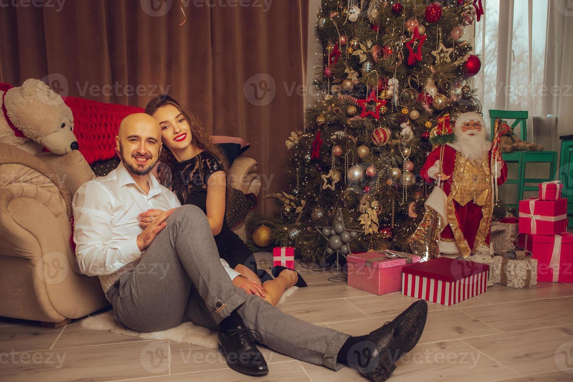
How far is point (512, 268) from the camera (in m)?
2.018
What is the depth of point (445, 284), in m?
1.840
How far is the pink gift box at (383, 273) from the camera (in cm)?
196.2
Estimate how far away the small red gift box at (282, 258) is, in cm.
219.7
